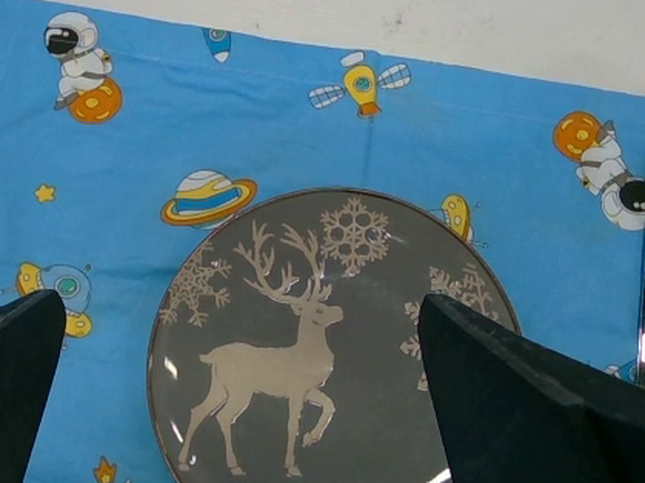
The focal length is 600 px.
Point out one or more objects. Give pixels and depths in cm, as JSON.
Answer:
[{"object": "plate", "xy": [316, 382], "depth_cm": 34.9}]

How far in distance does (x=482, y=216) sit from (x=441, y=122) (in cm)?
6.6

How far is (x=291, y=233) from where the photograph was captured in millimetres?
360

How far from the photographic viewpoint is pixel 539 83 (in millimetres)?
409

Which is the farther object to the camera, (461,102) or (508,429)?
(461,102)

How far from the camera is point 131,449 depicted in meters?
0.33

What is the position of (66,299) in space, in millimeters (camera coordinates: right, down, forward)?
(-152, 35, 346)

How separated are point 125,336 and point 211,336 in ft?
0.17

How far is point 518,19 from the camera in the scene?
41.8cm

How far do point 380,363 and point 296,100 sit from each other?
17.3 cm

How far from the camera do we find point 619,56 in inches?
16.47

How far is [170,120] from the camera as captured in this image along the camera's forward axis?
1.238 feet

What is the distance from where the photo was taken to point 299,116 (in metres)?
0.39

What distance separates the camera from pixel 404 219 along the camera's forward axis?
0.36 m

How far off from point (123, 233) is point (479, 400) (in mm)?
290

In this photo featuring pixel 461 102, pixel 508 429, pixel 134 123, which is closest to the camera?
pixel 508 429

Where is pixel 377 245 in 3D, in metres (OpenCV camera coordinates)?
(0.032, 0.002, 0.364)

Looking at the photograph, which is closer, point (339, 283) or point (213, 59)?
point (339, 283)
